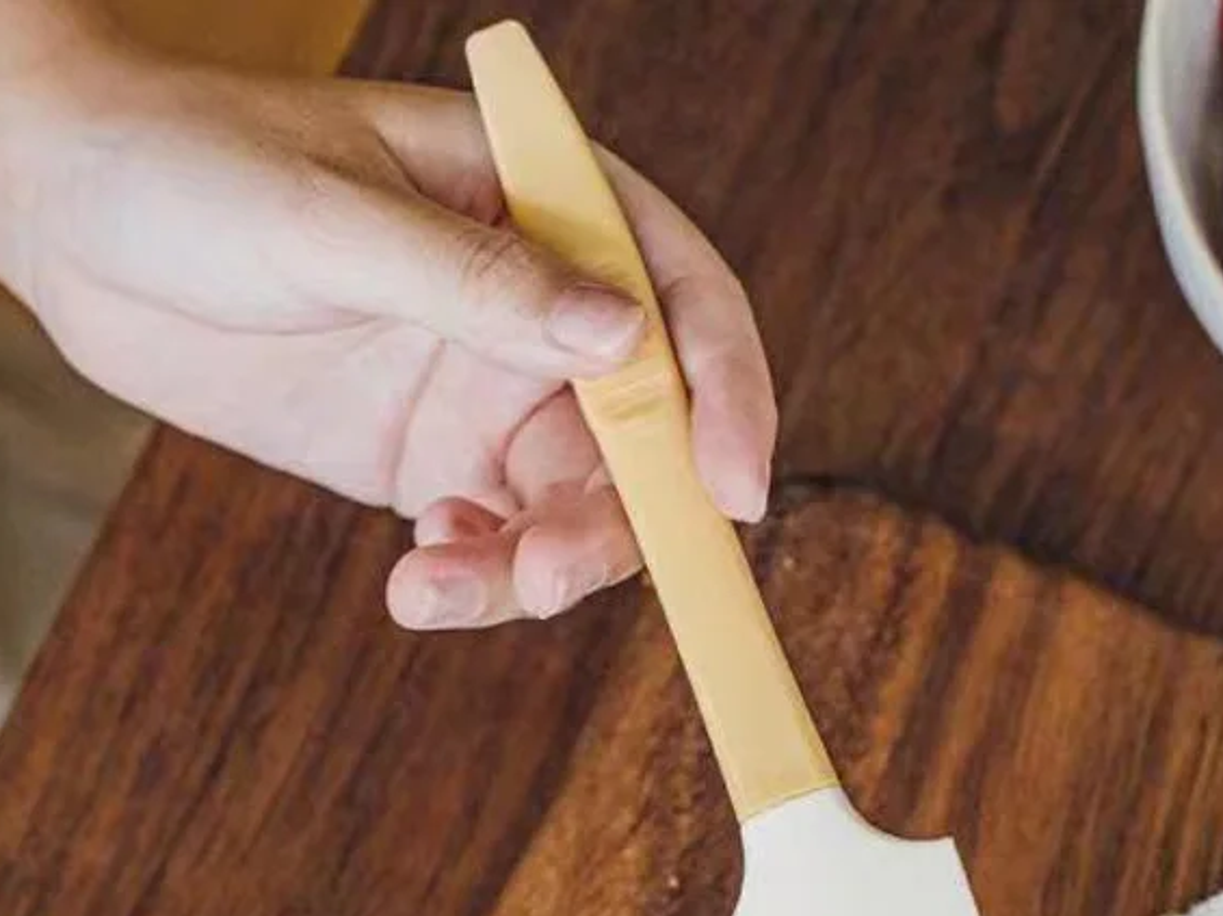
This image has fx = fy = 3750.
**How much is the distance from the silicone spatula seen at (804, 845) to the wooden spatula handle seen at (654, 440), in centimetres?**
The distance from the silicone spatula seen at (804, 845) to the wooden spatula handle seen at (654, 440) is 6.9 centimetres.

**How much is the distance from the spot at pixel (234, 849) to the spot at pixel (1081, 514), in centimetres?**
The distance from the spot at pixel (234, 849) to the spot at pixel (1081, 514) is 15.7 centimetres.

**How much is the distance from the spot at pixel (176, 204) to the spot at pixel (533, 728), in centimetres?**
The distance from the spot at pixel (176, 204) to the spot at pixel (533, 728) is 10.9 centimetres.

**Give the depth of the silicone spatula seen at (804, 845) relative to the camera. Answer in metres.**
The camera is separated from the silicone spatula seen at (804, 845) by 0.539 metres.

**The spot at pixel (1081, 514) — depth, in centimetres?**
The estimated depth of the spot at pixel (1081, 514) from the camera is 64.6 centimetres.

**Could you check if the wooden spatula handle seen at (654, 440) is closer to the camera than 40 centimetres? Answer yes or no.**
no

